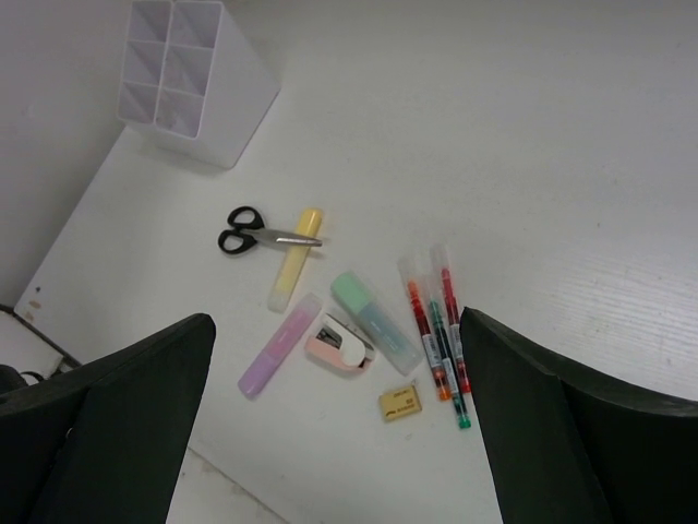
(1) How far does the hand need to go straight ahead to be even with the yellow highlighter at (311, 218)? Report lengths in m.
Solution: 0.266 metres
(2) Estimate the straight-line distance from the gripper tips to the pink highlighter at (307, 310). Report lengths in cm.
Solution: 30.2 centimetres
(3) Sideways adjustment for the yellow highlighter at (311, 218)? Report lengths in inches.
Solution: Left 1.5 inches
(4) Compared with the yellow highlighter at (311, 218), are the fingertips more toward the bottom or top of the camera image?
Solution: Bottom
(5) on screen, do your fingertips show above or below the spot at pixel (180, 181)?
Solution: Below
